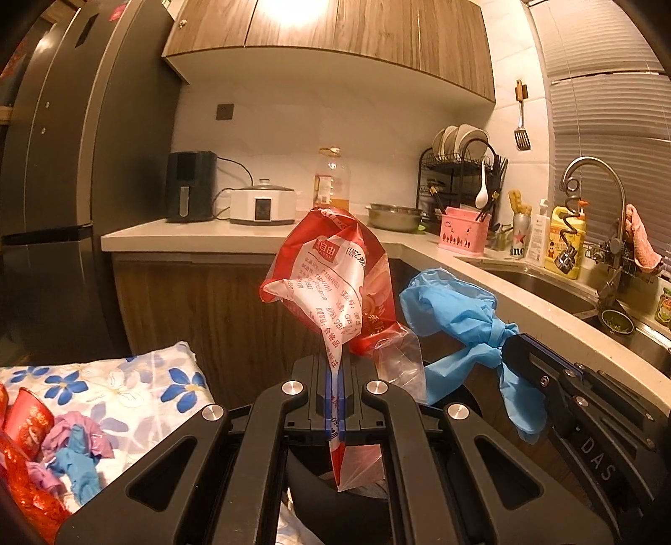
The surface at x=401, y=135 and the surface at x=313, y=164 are 20.1 in apart.
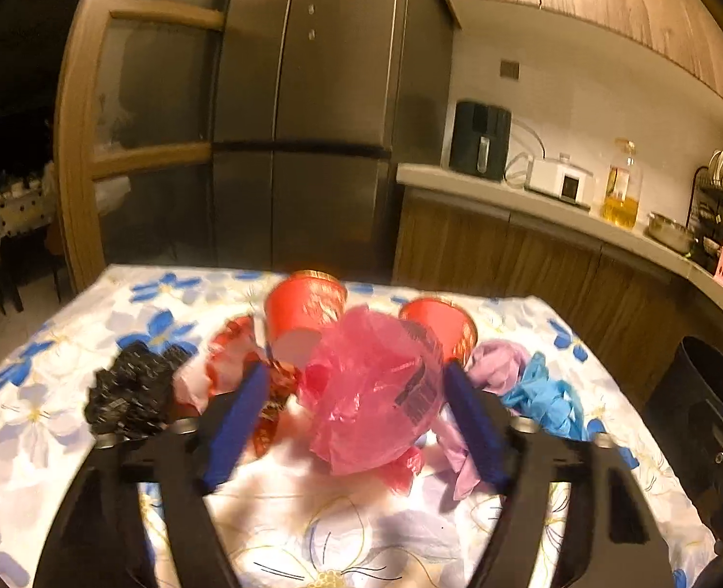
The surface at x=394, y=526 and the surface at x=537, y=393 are 5.8 in apart.
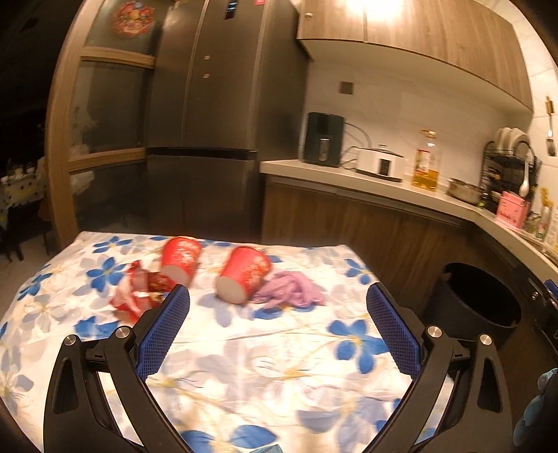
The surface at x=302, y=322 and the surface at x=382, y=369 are 5.2 in apart.
